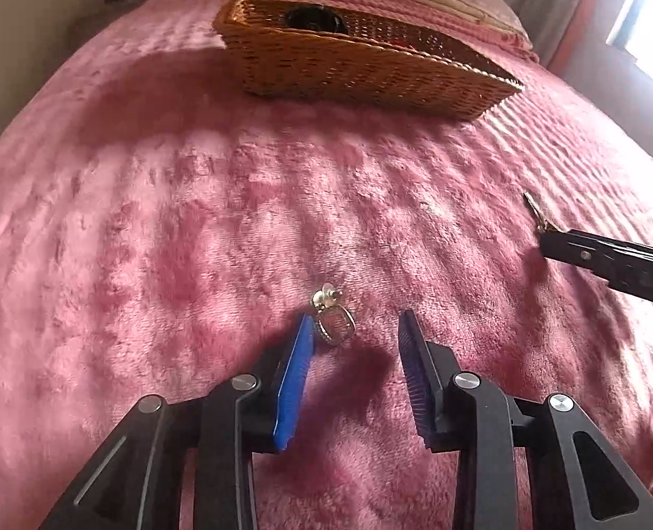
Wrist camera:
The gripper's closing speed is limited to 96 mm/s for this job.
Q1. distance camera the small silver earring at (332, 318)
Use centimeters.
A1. approx. 12.7cm

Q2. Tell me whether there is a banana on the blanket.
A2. No, there is no banana on the blanket.

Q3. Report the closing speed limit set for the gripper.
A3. The closing speed limit is 96 mm/s.

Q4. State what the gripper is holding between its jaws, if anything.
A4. The gripper's jaws are open and not holding anything.

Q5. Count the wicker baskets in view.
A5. One basket

